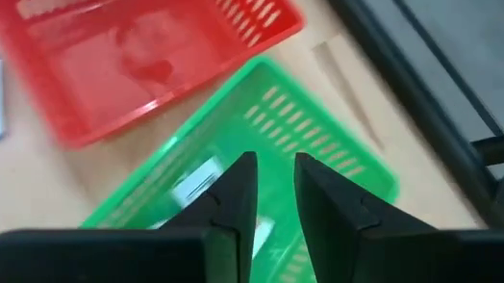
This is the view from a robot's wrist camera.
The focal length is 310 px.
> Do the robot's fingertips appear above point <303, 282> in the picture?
yes
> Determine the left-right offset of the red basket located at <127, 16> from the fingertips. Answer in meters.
0.094 metres left
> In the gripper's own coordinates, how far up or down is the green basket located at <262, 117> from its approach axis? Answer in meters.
0.023 metres down
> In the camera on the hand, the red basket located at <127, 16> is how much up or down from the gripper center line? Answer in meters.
0.039 metres up
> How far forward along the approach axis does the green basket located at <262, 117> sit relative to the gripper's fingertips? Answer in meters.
0.097 metres
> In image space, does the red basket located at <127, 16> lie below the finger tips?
no
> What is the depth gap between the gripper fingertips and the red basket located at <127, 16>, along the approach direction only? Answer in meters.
0.131 metres
